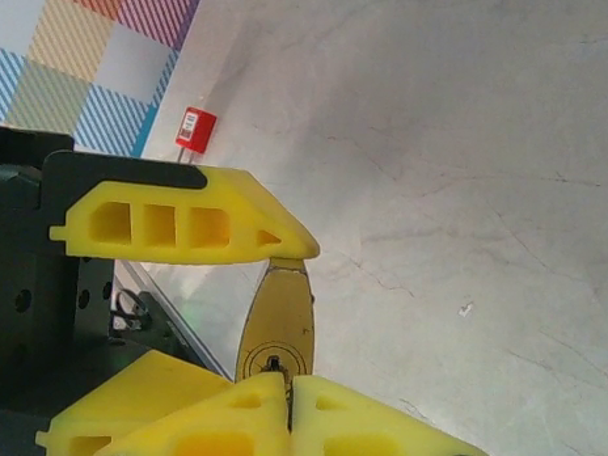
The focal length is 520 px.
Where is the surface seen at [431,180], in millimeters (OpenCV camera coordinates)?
(85, -32, 349)

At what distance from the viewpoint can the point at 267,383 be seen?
0.087m

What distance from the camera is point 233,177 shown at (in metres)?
0.135

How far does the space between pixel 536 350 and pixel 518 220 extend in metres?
0.072

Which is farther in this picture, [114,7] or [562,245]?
[114,7]

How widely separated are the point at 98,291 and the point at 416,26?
1.021 feet

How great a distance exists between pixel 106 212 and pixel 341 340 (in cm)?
27.6

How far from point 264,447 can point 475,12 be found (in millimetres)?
353

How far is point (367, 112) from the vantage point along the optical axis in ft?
1.324

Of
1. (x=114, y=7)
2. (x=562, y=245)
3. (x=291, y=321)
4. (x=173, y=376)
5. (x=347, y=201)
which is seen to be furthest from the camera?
(x=114, y=7)

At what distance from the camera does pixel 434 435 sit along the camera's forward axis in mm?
71

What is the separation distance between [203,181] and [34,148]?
0.193 feet

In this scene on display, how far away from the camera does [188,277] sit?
544mm

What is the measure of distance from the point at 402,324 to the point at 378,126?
0.149 m

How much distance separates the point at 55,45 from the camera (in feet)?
2.073

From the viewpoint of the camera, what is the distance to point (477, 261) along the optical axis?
1.033ft

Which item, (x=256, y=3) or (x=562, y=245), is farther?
(x=256, y=3)

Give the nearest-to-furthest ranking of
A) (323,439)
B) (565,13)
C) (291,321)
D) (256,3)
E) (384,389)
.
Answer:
(323,439), (291,321), (565,13), (384,389), (256,3)

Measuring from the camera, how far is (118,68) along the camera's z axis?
2.258ft

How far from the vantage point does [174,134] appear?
632 mm

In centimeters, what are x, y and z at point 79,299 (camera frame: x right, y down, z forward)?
(-7.5, 2.4, 16.8)

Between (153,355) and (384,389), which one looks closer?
(153,355)

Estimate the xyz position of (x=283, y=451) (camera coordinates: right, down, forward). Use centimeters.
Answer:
(-0.3, 2.9, 6.7)
